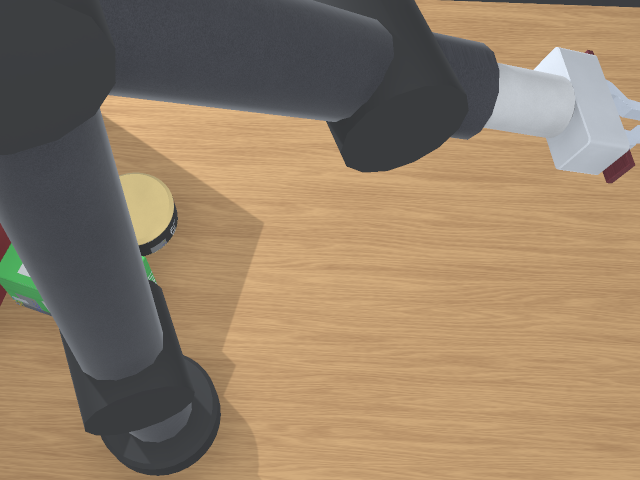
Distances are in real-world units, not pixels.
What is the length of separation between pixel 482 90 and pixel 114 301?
0.257 m

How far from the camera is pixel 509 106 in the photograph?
56.3 centimetres

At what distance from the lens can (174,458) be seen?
764 millimetres

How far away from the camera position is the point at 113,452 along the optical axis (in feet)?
2.523

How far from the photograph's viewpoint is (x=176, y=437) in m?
0.772

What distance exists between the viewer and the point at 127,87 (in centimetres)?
36.5

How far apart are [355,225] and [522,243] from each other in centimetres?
17.3

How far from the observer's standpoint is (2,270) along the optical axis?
2.638 ft

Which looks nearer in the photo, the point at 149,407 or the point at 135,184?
the point at 149,407

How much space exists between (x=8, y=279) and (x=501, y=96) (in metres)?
0.487

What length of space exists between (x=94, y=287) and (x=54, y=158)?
0.127m

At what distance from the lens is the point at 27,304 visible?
85.4cm

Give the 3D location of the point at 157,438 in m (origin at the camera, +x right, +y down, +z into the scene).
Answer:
(-0.142, 0.173, 0.759)

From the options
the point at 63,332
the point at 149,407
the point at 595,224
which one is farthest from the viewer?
the point at 595,224

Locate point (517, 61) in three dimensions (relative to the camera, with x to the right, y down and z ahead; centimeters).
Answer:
(22.7, -20.5, 99.9)

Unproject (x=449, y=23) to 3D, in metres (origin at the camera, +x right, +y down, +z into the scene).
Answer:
(0.152, -0.255, 1.024)

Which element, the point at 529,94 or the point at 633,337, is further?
the point at 633,337

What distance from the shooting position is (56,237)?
424 mm

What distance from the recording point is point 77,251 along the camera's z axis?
442mm

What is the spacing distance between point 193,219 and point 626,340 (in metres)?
0.451

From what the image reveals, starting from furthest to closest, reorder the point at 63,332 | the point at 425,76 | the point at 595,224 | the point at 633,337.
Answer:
the point at 595,224
the point at 633,337
the point at 63,332
the point at 425,76

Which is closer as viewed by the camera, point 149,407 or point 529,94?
point 529,94

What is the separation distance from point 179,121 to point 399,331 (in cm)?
34.0
